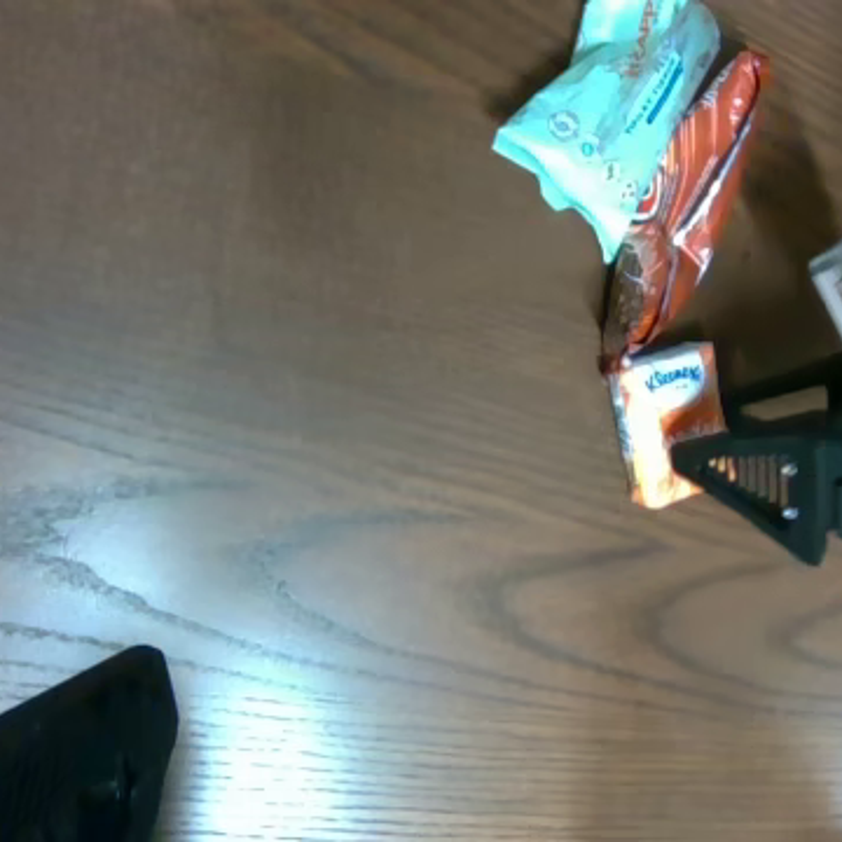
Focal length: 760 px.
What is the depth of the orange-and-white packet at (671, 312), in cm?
36.8
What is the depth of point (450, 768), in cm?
39.1
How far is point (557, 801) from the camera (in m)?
0.42
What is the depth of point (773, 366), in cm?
42.7
